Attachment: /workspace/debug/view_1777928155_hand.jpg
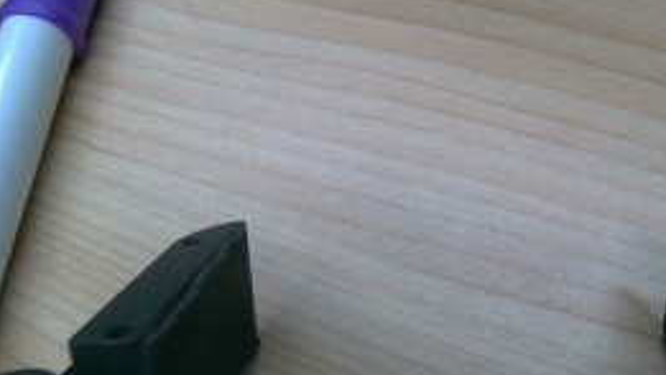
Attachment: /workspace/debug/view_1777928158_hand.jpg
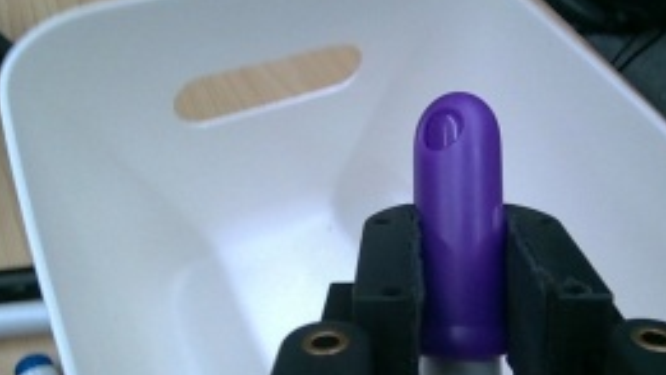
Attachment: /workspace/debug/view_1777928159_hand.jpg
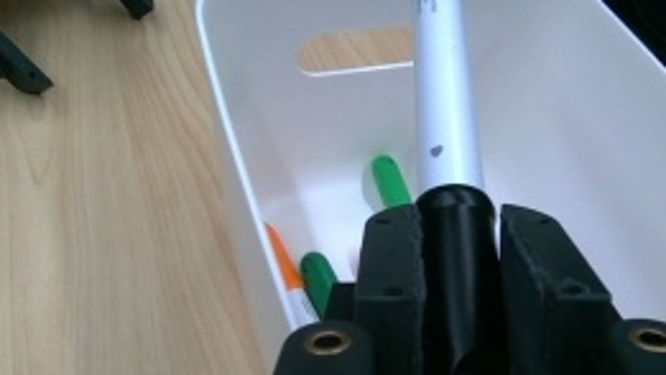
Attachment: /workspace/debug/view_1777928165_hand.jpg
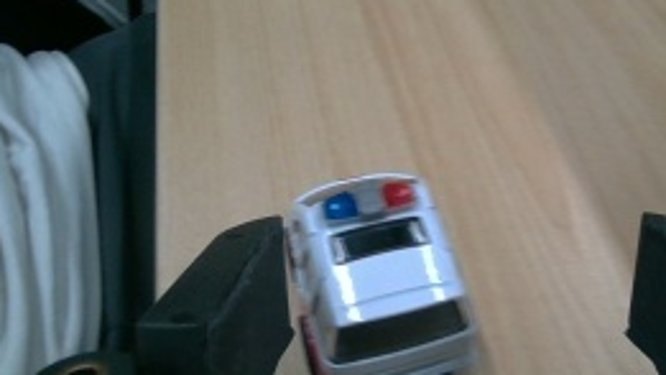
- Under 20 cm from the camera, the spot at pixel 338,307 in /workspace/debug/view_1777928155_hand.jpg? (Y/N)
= Y
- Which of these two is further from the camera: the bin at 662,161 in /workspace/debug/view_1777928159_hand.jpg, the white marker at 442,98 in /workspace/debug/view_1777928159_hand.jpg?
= bin
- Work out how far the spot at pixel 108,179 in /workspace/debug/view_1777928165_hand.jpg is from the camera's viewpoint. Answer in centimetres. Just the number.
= 26.3
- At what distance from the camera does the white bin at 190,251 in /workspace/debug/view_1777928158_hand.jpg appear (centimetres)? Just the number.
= 28.3
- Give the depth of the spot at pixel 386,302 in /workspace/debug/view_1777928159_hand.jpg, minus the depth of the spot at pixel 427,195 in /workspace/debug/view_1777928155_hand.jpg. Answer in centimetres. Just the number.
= -4.7
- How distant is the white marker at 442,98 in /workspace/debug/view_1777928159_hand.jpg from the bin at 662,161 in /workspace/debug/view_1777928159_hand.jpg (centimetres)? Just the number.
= 15.5
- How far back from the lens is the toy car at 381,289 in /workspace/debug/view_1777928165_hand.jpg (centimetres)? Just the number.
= 11.3
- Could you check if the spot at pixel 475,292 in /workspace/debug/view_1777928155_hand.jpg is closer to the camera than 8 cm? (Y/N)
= N
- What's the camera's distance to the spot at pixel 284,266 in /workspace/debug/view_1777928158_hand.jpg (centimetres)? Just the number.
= 29.6
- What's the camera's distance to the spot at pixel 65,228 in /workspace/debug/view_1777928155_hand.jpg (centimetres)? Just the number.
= 12.4
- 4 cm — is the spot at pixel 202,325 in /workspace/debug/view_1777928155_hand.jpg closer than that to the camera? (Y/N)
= N
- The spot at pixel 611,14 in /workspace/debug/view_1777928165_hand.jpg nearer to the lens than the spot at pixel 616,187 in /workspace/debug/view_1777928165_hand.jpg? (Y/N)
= N
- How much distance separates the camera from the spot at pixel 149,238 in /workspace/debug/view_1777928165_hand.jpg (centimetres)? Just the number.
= 24.6
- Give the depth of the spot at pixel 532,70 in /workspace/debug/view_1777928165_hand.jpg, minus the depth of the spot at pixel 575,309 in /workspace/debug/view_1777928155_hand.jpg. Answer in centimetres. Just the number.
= 10.7
